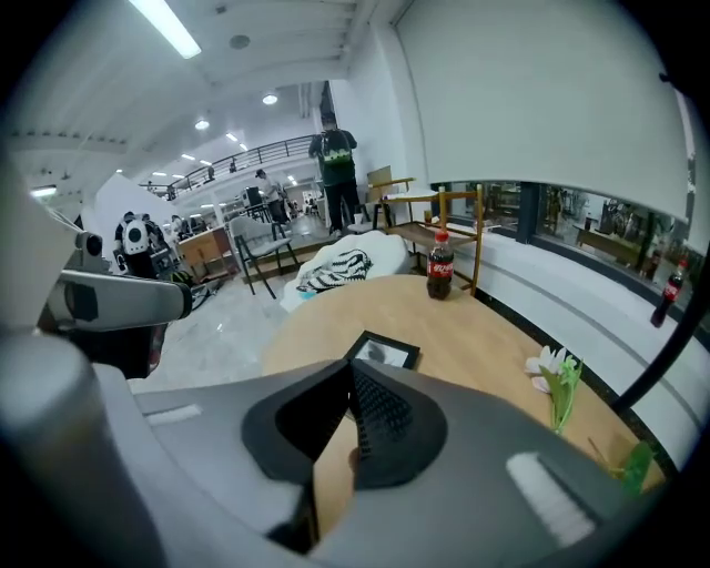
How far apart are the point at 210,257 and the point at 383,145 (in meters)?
2.707

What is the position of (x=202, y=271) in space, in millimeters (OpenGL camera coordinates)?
(-2423, 148, -2201)

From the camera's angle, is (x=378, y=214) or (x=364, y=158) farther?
(x=364, y=158)

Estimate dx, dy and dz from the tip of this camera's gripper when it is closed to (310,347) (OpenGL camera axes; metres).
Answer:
(-0.079, -0.088, -0.223)

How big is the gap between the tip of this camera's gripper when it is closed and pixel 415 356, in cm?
20.5

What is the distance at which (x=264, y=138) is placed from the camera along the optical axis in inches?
190.80

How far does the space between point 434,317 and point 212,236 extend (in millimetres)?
2691

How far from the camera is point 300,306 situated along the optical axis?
477 millimetres

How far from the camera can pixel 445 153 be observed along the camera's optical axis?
3.388 feet

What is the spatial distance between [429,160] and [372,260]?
1.120 m

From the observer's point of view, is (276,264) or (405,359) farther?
(276,264)

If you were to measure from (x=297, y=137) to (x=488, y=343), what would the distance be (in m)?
7.824

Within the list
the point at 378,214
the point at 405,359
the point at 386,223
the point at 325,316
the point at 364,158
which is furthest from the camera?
the point at 364,158

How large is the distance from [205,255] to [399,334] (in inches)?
111.04

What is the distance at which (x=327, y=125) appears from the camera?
160.6 cm

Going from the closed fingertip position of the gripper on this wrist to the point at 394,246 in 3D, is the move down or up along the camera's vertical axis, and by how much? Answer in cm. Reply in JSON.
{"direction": "up", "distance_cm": 24.6}

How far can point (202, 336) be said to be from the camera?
116.3 cm

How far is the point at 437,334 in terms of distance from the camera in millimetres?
299

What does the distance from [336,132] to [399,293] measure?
211.9 cm

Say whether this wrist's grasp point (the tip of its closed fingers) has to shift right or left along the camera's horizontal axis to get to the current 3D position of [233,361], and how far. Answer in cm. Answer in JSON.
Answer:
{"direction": "left", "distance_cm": 75.8}

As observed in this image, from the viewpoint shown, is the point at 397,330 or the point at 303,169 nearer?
the point at 397,330

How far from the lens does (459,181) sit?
1.041m

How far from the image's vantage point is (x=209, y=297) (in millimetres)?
1870

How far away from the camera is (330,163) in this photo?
68.03 inches

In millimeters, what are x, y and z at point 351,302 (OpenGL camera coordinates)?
(-1, -60, -453)

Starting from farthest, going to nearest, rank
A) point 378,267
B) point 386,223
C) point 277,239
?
point 277,239 > point 386,223 > point 378,267

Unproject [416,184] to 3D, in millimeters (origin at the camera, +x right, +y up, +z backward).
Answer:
(595, 873, -1352)
